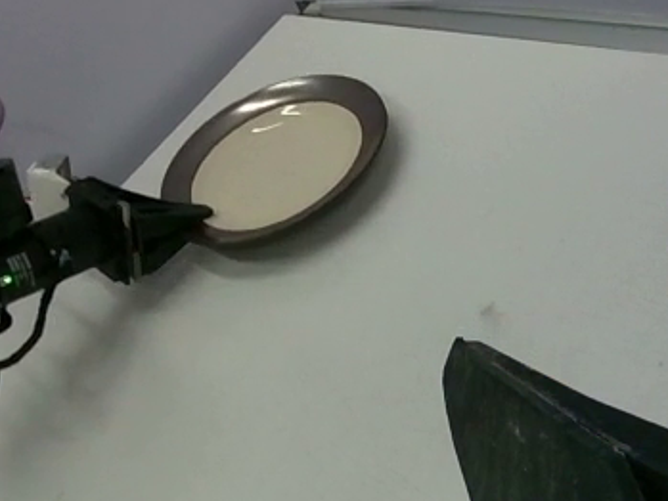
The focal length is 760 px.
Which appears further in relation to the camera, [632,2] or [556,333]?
[632,2]

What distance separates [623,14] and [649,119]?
0.133 metres

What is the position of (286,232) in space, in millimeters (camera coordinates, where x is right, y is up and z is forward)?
(-42, 16, 650)

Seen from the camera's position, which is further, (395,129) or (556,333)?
(395,129)

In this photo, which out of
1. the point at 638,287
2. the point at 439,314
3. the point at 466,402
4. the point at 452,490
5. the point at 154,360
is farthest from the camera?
the point at 154,360

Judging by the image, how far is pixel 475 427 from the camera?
135mm

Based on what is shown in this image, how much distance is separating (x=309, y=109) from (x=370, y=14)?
17.6cm

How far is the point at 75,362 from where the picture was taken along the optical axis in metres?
0.662

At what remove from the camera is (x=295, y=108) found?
0.755 meters

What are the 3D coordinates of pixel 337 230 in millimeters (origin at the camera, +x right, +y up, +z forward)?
(2, 17, 631)

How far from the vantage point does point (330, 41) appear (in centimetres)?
83.1

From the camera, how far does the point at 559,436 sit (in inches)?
4.04

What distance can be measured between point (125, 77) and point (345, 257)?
38.9 centimetres

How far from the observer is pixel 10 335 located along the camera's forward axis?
0.731m

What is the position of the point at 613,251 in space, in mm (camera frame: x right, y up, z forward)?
(176, -1, 513)

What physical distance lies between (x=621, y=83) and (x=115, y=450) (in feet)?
1.575

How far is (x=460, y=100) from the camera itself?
26.52 inches

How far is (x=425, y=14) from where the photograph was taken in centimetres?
79.9

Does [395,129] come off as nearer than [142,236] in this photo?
No

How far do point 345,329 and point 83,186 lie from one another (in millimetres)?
265

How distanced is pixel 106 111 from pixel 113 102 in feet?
0.046

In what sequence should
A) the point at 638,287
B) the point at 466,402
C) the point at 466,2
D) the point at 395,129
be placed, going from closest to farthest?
the point at 466,402 < the point at 638,287 < the point at 395,129 < the point at 466,2

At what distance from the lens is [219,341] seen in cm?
60.4
